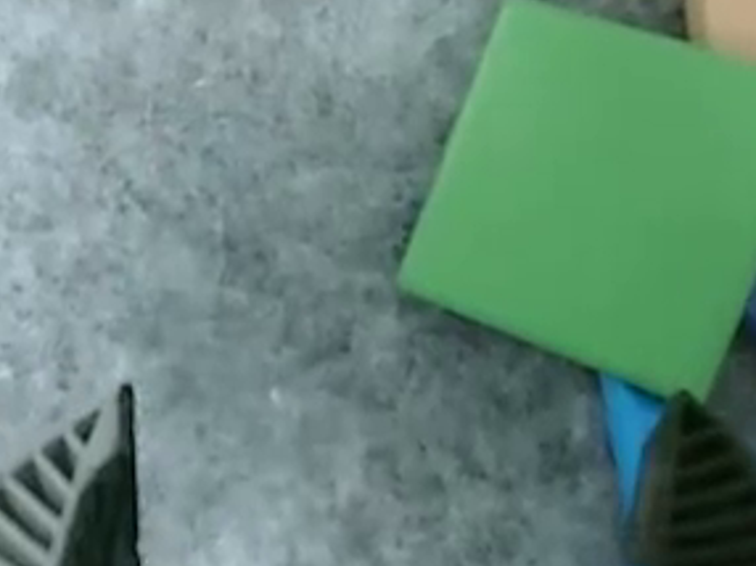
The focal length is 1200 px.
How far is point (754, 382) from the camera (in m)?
0.139
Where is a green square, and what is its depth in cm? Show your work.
Position in the image: (617, 194)
Edge pixels: (546, 349), (672, 37)
Apparent size = √((672 − 546)² + (349 − 37)²) = 336 px
True size ≈ 3.5 cm
Distance from the camera = focal length × true size / apparent size = 1200 × 3.5 / 336 = 12.5 cm
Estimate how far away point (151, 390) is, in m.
0.143
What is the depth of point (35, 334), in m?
0.144
